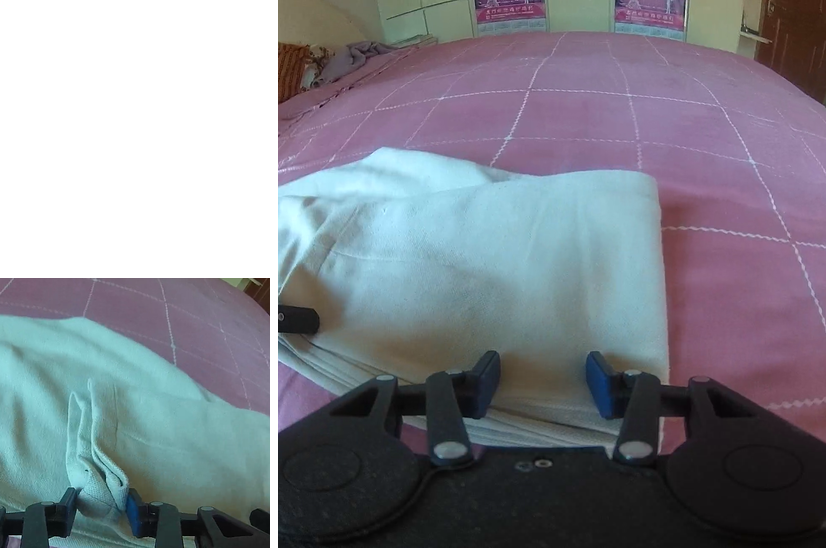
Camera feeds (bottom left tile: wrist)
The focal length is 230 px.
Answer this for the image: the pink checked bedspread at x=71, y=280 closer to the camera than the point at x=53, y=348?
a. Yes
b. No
b

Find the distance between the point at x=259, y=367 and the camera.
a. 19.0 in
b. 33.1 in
a

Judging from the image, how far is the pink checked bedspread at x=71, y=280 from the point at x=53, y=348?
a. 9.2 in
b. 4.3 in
a

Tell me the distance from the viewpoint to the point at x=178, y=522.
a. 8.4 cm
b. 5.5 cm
a

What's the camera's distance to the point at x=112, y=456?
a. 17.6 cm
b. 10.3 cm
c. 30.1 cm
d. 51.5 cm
a

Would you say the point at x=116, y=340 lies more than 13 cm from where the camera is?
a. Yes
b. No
a

